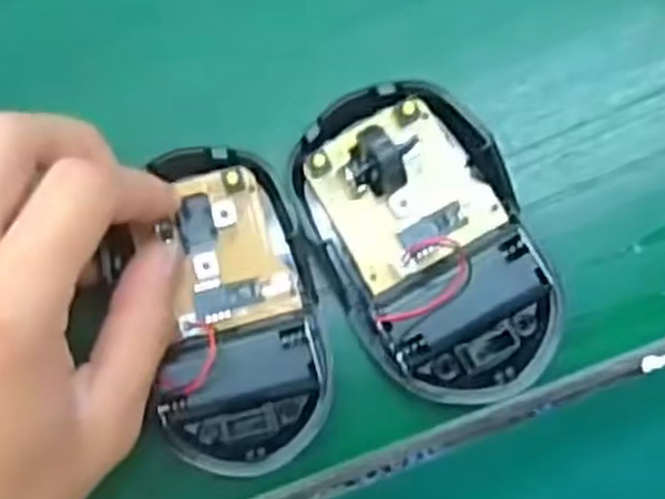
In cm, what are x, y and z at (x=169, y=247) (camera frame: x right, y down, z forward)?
(-4.8, -0.1, 25.3)

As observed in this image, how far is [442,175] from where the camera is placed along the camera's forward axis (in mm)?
270

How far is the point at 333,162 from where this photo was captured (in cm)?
26.9

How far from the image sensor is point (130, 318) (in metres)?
0.237

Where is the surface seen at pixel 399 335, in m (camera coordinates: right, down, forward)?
(0.019, 0.025, 0.258)

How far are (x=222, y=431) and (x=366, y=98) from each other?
108 millimetres

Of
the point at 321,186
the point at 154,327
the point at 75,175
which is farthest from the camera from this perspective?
the point at 321,186

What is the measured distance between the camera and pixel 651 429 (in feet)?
0.902

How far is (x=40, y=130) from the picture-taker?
0.226 metres

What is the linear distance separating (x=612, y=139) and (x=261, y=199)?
0.351ft

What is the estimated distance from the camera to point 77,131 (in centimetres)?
23.6

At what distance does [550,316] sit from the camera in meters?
0.267

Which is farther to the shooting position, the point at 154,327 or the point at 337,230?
the point at 337,230

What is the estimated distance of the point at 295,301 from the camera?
26.6 cm

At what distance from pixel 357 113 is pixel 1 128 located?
106 millimetres

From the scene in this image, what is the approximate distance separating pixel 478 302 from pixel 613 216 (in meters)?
0.051

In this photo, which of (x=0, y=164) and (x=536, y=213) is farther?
(x=536, y=213)

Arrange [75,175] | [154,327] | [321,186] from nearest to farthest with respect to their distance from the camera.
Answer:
1. [75,175]
2. [154,327]
3. [321,186]

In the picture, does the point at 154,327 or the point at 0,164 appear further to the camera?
the point at 154,327

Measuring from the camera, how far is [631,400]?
277 millimetres

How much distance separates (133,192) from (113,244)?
35 mm

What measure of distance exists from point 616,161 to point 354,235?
0.081 m

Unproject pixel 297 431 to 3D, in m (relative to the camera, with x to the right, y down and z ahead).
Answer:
(-0.011, 0.055, 0.259)
